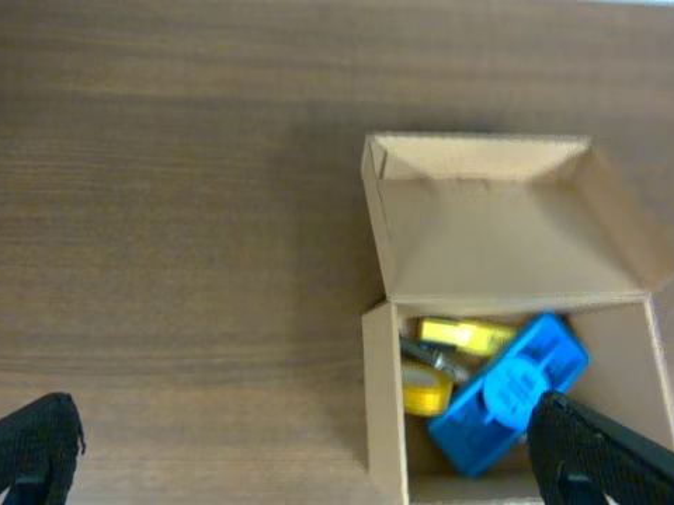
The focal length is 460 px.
Operator: What's the distance from my viewpoint to the point at (501, 462)?
Robot: about 39.3 centimeters
Operator: Estimate the depth separation of the point at (20, 54) relative to the point at (440, 483).
Robot: about 8.3 centimeters
Operator: What's the camera's distance to the point at (334, 96)?
Robot: about 46.4 centimeters
Operator: Which would the camera see as farther away: the point at (343, 63) or the point at (187, 417)?
Robot: the point at (343, 63)
Operator: How far does the point at (77, 364) lie from the point of view of this shot?
Robot: about 37.1 centimeters
